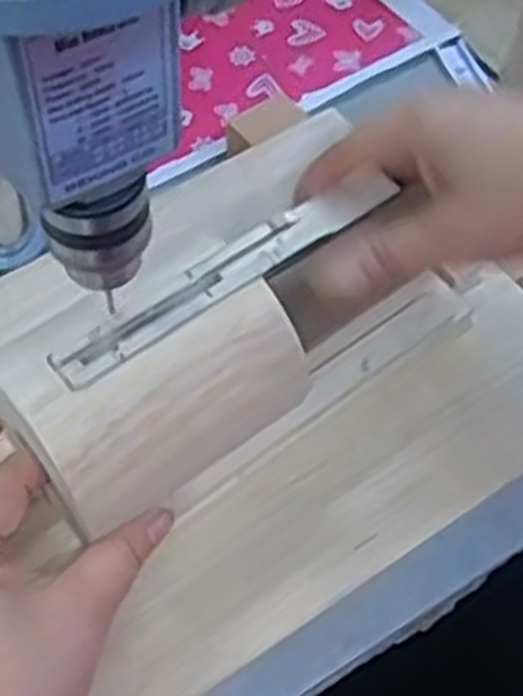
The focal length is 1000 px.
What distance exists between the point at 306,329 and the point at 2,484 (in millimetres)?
120

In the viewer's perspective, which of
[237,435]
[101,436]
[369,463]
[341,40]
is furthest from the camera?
[341,40]

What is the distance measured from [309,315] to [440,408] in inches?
3.89

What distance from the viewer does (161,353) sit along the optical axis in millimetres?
342

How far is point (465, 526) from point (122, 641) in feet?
0.522

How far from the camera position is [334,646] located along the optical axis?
41.3 centimetres

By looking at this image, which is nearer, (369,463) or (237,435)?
(237,435)

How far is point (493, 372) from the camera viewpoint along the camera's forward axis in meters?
0.443

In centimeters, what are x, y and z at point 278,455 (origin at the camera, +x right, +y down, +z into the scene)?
(0.7, 4.4, 40.9)

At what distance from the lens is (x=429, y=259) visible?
13.79 inches

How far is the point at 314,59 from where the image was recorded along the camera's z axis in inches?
23.16

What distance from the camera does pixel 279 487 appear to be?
405 mm

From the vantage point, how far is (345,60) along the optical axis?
0.588m

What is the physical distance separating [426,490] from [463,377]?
5.5cm

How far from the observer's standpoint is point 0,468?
0.336m

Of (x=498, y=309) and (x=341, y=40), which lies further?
(x=341, y=40)

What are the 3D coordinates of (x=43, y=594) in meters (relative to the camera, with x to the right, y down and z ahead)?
(-0.071, 0.080, 0.322)

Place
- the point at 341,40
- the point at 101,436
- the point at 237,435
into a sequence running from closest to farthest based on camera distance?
the point at 101,436, the point at 237,435, the point at 341,40

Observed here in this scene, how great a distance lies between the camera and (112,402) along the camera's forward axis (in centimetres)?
33.4

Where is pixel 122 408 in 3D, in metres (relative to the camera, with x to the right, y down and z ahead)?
(-0.047, 0.020, 0.335)

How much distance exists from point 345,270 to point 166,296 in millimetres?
65

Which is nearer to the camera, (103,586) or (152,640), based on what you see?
(103,586)

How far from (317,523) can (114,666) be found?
0.318ft
